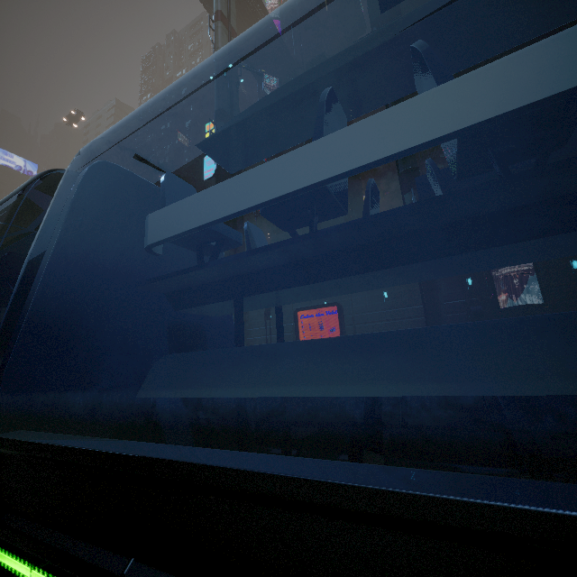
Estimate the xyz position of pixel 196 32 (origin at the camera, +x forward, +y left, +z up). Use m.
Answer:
(72.25, 22.92, 64.23)

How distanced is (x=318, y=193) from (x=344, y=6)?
246ft

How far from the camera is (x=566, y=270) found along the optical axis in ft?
63.4

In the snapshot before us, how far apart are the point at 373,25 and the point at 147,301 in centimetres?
1905

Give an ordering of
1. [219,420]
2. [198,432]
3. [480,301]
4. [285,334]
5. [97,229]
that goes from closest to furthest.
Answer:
[198,432]
[97,229]
[219,420]
[480,301]
[285,334]

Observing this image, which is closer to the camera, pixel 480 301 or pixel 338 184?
pixel 338 184

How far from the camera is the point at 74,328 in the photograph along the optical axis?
8.39ft

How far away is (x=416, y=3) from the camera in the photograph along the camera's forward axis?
30.2 m

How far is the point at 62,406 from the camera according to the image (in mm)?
2383

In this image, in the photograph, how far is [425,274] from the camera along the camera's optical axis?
220 centimetres

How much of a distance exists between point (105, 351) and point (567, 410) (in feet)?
13.8

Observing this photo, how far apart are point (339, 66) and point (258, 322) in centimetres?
2878

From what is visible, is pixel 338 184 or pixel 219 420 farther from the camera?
pixel 219 420

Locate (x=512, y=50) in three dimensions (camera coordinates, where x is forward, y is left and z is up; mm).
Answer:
(32031, -24874, 26476)

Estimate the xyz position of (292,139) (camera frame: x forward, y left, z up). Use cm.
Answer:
(324, -5, 168)

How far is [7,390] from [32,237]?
4185mm

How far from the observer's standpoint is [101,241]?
2.91 metres

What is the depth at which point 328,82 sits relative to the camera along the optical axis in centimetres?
260

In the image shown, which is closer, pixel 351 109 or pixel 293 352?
pixel 293 352

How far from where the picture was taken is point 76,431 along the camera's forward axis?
244 centimetres

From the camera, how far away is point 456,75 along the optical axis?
121 feet

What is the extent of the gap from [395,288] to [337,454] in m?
22.8

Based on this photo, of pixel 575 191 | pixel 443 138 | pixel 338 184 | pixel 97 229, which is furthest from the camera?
pixel 97 229
